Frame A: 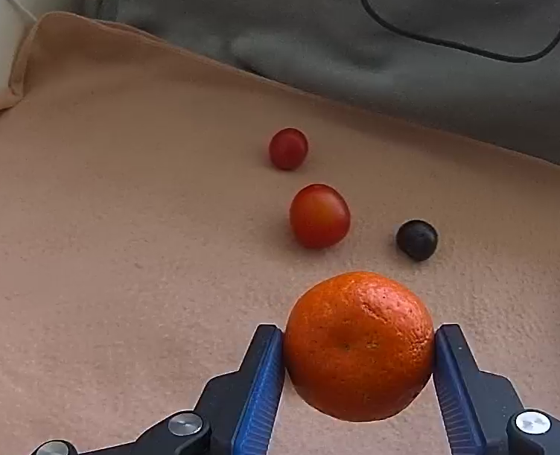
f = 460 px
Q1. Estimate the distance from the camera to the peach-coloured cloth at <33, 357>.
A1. 16.8 centimetres

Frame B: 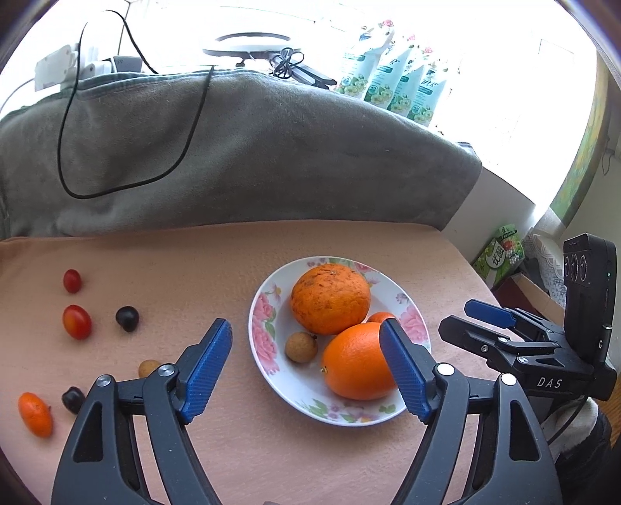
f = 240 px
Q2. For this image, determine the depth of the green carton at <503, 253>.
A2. 58.5 centimetres

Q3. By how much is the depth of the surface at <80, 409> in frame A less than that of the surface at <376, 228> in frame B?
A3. 22.4 centimetres

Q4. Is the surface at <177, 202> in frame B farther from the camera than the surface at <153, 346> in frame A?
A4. Yes

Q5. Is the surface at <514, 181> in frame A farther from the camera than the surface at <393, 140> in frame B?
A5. Yes

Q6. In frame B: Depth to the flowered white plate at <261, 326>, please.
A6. 19.3 centimetres

